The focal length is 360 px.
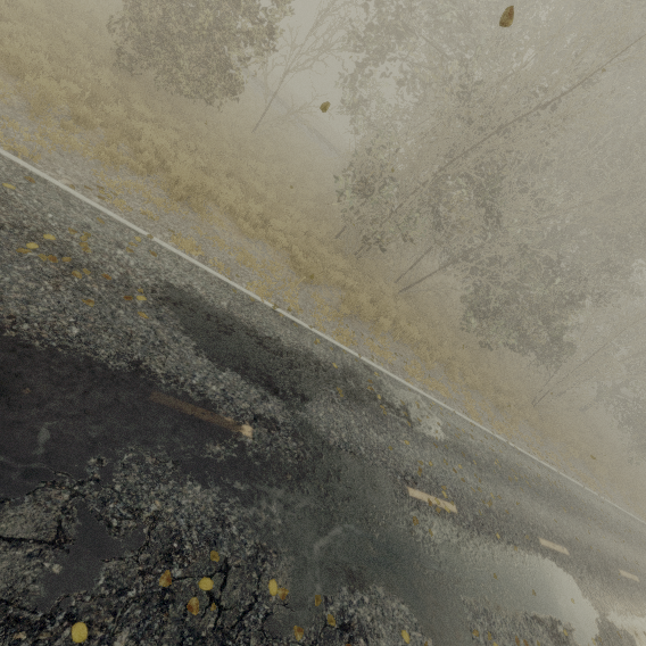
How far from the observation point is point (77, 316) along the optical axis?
16.2ft

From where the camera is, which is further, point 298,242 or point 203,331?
point 298,242

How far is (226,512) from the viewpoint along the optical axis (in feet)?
14.5

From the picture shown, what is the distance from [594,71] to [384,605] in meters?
11.2

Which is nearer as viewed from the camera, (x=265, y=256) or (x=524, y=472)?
(x=265, y=256)

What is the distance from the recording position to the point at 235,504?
4.56 metres

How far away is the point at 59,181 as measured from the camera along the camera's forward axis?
22.5 feet

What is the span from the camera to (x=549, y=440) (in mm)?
16960

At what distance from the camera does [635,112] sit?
47.4 ft

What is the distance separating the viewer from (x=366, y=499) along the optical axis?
238 inches

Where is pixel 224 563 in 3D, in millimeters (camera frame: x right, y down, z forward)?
(-1076, 2654, 4031)

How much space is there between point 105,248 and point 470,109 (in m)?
10.8

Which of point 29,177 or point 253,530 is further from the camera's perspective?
point 29,177

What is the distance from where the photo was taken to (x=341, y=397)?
25.0 ft

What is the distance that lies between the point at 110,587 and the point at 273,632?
176cm

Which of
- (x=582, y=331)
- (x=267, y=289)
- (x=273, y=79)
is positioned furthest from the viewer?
(x=273, y=79)

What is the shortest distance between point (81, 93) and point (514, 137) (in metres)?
11.8

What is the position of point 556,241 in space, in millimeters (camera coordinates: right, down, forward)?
(11696, -4052, 17710)

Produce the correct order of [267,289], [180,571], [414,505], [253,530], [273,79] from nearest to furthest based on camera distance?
[180,571] → [253,530] → [414,505] → [267,289] → [273,79]

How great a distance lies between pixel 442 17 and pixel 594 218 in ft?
38.0

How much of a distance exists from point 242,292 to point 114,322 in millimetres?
3110

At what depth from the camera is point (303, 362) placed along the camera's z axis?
7.62m

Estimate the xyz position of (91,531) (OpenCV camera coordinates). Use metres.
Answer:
(-2.17, 1.96, 3.50)
